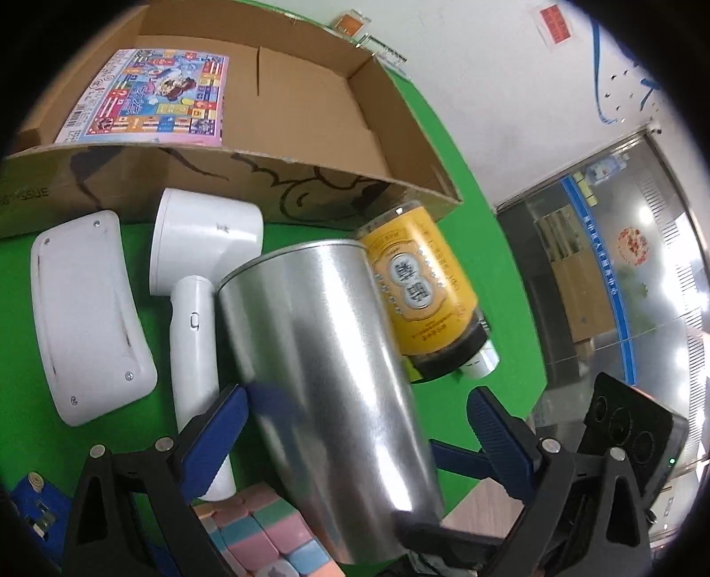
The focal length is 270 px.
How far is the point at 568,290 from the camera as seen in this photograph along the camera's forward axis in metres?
1.775

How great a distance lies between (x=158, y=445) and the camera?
2.37 inches

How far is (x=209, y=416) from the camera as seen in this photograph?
0.269 feet

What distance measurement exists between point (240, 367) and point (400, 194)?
0.523 feet

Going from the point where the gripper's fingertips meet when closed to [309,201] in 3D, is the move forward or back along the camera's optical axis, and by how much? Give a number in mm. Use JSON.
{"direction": "forward", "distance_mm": 38}

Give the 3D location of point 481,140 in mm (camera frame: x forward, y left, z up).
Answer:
(1264, -737, 973)

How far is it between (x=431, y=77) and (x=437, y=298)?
3.891 ft

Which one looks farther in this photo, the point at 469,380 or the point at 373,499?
the point at 469,380

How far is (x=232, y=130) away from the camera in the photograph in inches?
7.19

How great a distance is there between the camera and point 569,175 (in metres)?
1.569

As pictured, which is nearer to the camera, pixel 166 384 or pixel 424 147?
pixel 166 384

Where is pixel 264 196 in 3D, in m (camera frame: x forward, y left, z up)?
(0.147, 0.054, 0.066)

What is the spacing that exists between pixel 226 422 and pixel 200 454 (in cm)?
2.3

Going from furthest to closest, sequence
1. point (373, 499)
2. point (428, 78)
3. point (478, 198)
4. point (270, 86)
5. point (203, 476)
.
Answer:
point (428, 78) → point (478, 198) → point (270, 86) → point (373, 499) → point (203, 476)

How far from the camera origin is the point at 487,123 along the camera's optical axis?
3.644ft

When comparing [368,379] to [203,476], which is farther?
[368,379]

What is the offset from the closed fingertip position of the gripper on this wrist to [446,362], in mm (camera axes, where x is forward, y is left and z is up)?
(33, -58, 0)

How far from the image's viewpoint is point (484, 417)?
0.299 feet

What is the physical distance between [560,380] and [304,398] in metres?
2.629

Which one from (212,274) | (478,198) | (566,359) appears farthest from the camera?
(566,359)

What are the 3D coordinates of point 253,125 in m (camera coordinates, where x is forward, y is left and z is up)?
(0.199, 0.094, 0.167)

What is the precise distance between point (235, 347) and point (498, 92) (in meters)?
1.508

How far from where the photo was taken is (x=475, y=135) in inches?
47.69

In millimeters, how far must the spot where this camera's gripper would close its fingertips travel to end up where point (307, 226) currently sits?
126

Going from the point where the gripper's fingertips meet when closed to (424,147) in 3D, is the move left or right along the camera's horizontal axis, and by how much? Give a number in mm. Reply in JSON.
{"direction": "right", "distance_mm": 80}

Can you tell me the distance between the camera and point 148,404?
4.03 inches

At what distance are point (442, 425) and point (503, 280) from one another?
0.354m
